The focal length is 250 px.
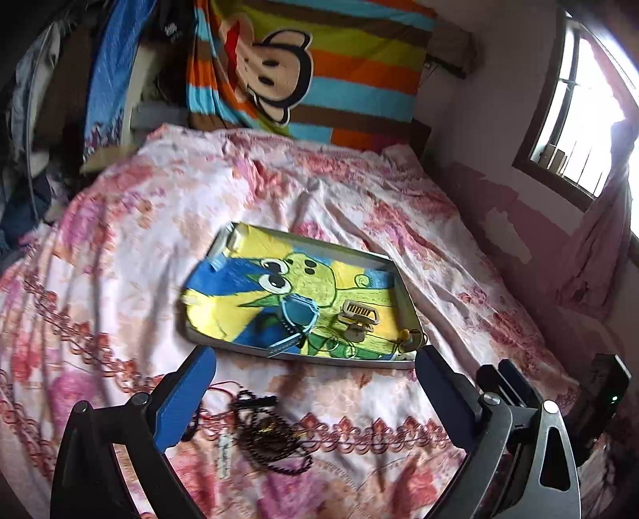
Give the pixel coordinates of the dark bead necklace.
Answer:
[268, 435]

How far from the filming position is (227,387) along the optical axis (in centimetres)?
27.6

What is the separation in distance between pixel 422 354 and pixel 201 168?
61.4 cm

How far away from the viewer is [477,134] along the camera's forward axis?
109.0cm

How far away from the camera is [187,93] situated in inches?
31.46

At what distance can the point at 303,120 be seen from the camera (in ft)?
4.378

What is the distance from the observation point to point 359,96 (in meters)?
1.254

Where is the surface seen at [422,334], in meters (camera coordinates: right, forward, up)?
(0.177, 0.375, -0.093)

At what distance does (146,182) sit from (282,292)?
0.376m

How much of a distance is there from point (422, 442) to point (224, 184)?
636 millimetres

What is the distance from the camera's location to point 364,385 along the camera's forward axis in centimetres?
31.5

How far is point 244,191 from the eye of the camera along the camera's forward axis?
60.3cm

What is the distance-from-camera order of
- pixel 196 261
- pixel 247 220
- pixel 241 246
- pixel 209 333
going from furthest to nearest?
pixel 247 220
pixel 241 246
pixel 196 261
pixel 209 333

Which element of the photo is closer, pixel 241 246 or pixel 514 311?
pixel 241 246

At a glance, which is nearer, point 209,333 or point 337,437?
point 337,437

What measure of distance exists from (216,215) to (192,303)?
0.703 feet

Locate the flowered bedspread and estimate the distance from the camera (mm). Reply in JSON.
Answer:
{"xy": [132, 224], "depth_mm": 336}

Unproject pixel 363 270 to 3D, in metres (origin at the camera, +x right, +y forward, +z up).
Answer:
(0.098, 0.504, 0.016)

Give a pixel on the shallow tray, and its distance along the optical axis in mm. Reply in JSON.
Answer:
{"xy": [403, 288], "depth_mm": 461}

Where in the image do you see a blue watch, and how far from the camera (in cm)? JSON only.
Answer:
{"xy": [296, 315], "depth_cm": 32.5}

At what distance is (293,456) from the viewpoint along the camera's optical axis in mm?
218

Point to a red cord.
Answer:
[217, 389]
